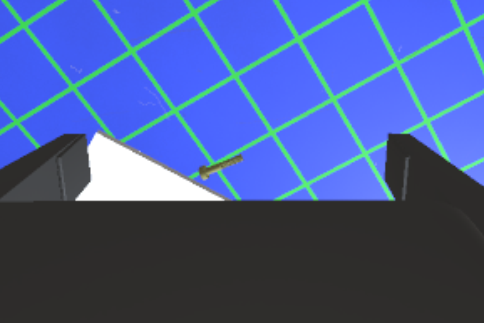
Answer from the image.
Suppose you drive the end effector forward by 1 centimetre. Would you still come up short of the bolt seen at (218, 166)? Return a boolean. True
